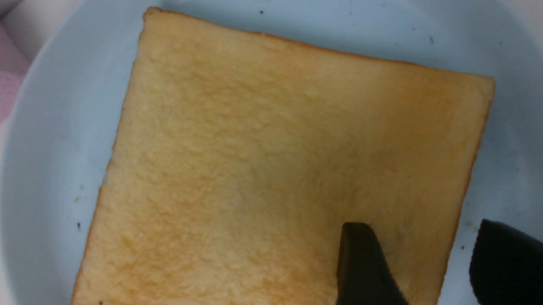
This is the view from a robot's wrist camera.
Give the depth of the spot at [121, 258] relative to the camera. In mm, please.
124

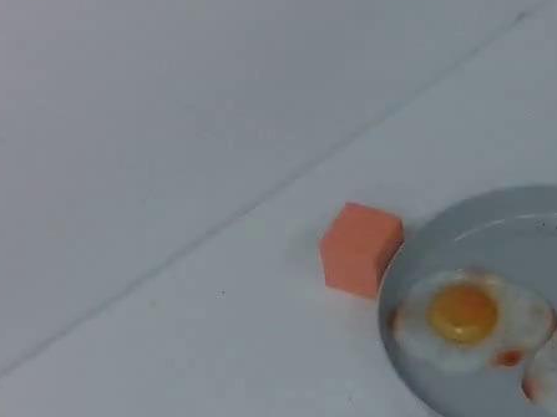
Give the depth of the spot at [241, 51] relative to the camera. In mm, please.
614

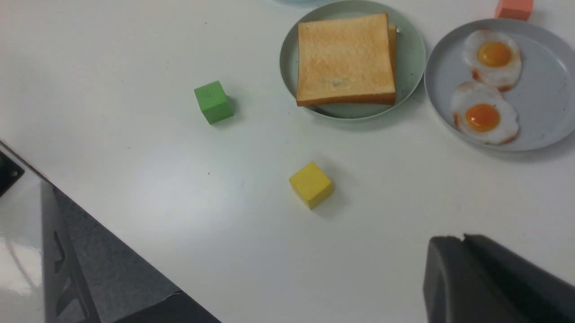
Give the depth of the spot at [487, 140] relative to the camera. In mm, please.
477

